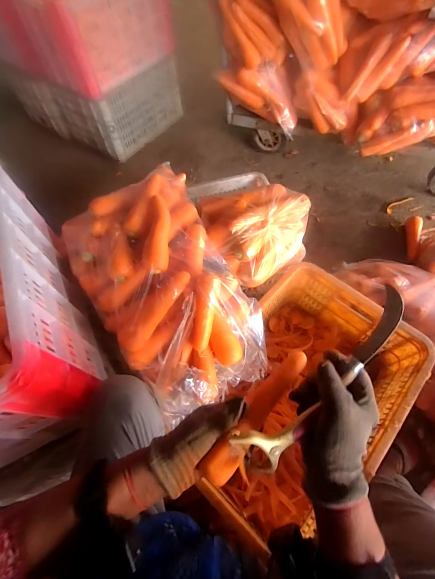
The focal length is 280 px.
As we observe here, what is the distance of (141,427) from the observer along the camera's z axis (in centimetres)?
45.5

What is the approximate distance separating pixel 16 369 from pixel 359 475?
37.3 centimetres

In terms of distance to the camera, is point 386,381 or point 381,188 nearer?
point 386,381

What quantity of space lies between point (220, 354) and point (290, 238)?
314 mm

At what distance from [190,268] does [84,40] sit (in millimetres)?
958

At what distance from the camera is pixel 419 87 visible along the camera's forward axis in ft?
2.78

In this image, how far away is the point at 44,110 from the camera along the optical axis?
4.391 ft

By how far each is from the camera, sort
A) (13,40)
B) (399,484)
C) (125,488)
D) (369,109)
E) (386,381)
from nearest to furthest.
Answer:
(125,488)
(399,484)
(386,381)
(369,109)
(13,40)

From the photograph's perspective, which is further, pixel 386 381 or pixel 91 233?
pixel 386 381

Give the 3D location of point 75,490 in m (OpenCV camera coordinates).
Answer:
(-0.148, 0.209, 0.293)

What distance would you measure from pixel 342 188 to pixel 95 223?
3.637ft

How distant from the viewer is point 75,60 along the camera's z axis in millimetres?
1001

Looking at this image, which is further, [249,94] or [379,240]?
[379,240]

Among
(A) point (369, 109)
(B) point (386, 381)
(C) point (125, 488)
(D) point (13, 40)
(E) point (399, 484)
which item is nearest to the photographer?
(C) point (125, 488)

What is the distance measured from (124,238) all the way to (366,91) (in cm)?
90.6

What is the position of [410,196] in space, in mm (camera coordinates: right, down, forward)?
(830, -402, 1217)

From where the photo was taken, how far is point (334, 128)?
1.01 meters

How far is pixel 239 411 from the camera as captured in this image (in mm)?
321

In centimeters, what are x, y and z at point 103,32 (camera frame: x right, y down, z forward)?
(-39.7, -89.5, 98.2)

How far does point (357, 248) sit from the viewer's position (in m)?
1.08

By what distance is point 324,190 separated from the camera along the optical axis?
1257mm

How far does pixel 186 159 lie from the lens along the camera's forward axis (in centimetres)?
140.8

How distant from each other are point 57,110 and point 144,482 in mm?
1605
